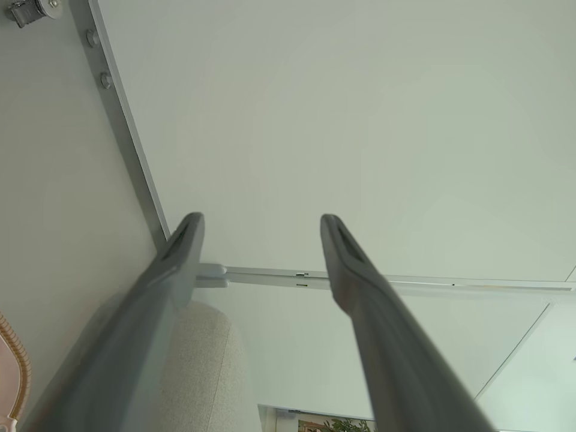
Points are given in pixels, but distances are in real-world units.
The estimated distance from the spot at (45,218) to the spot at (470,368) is 139.3 centimetres.
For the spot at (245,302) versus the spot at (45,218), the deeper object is the spot at (245,302).
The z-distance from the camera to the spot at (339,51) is 54.3 centimetres.
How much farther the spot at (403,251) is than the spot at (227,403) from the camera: 25.3 centimetres.
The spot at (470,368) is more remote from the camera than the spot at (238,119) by 50.1 centimetres.
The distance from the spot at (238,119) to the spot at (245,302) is 65.0 centimetres.
